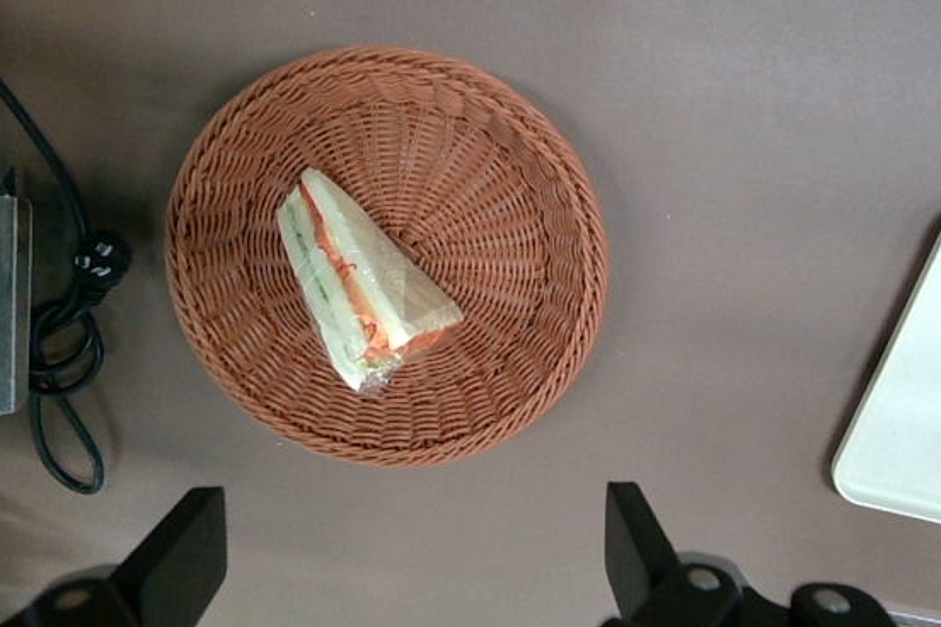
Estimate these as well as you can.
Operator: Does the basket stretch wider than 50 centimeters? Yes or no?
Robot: No.
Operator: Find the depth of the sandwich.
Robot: 39.1 centimeters.
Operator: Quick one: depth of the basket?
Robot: 42.6 centimeters.
